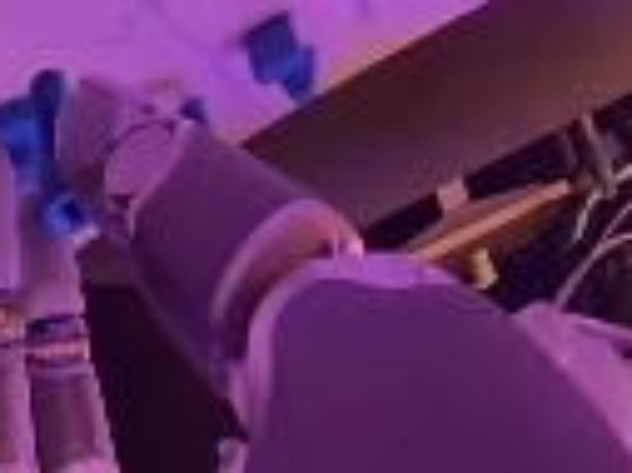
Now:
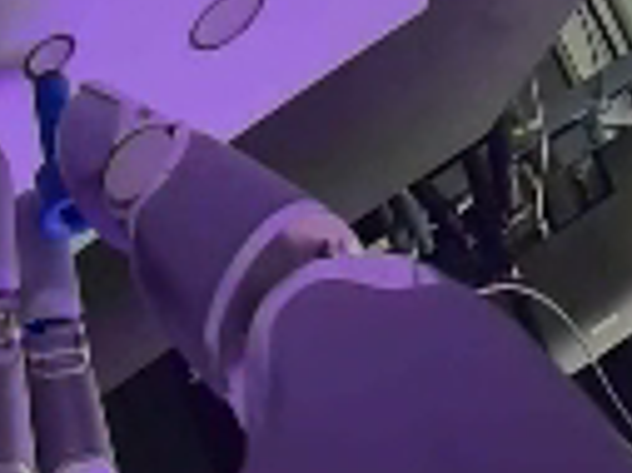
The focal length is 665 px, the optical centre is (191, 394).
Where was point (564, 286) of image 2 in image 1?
out of view
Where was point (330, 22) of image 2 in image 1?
out of view
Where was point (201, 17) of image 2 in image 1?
out of view
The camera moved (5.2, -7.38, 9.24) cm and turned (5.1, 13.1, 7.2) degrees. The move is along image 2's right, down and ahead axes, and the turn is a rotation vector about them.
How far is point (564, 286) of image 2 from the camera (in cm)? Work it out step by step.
Match in image 1: out of view, so can't triangulate
Estimated depth: about 141.4 cm
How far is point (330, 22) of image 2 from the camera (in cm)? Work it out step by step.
Match in image 1: out of view, so can't triangulate
Estimated depth: about 20.4 cm
